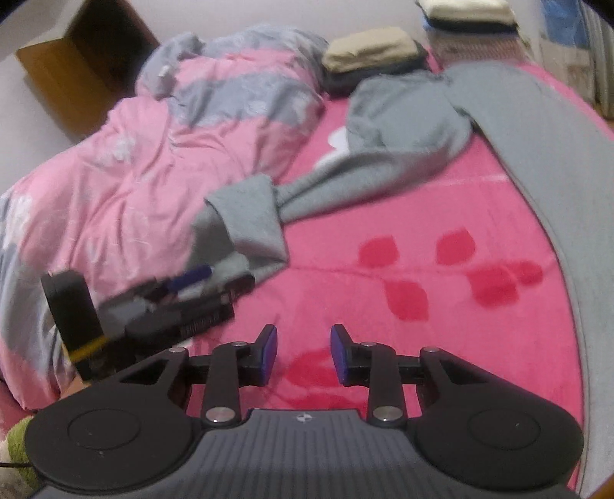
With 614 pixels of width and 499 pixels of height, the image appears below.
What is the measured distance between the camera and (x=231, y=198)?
0.394 m

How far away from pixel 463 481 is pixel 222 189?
42.8cm

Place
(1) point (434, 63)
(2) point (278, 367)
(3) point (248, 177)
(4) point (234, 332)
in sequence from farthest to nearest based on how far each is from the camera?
1. (1) point (434, 63)
2. (3) point (248, 177)
3. (4) point (234, 332)
4. (2) point (278, 367)

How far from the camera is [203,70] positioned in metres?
0.551

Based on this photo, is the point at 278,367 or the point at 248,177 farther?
the point at 248,177

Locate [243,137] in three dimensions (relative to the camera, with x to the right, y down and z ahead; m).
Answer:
(-0.113, -0.237, 0.485)

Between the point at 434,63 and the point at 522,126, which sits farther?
the point at 434,63

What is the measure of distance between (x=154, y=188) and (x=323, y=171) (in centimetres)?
30.0

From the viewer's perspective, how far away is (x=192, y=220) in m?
0.386

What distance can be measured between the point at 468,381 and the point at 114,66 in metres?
2.815

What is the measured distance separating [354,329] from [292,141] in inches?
15.65

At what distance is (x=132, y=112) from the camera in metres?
0.562

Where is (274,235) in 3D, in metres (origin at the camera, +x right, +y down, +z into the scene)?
(-0.041, -0.041, 0.376)

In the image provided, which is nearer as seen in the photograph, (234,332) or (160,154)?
(234,332)

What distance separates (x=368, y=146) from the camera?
1.455 feet

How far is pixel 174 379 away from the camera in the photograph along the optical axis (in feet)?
0.226

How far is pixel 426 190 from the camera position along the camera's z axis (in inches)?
13.36

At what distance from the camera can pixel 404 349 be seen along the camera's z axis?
240 mm

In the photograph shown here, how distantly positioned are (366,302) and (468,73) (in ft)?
1.807

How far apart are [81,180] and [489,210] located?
68.3cm

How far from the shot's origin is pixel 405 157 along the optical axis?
13.14 inches

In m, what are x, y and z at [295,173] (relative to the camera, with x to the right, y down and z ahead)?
(-0.017, -0.166, 0.496)

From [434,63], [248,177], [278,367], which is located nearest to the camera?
[278,367]
